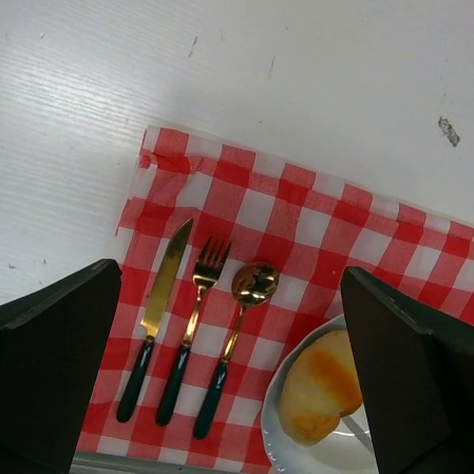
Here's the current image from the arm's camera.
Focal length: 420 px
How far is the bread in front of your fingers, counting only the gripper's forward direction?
That'd be 19 millimetres.
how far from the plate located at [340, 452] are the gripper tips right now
Roughly 345 millimetres.
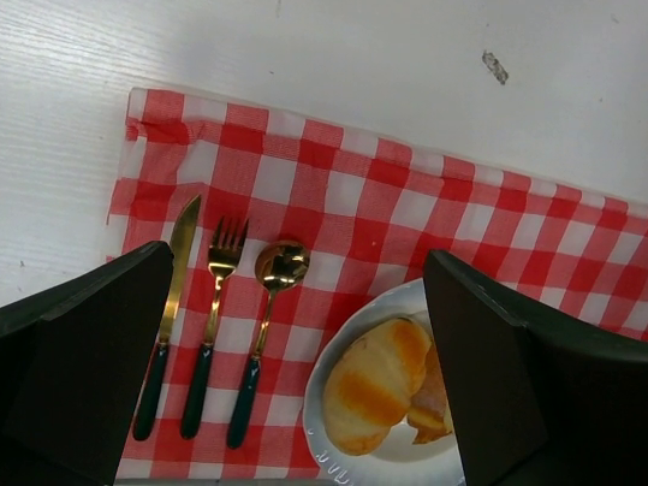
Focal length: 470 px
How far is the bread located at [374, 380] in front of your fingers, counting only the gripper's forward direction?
That'd be 23 millimetres.
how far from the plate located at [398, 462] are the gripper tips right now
Roughly 335 millimetres.
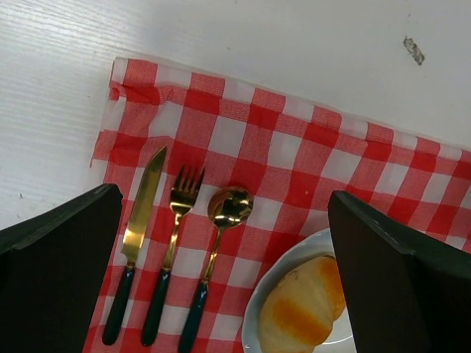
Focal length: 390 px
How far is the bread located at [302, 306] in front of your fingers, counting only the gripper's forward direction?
That'd be 18 millimetres.
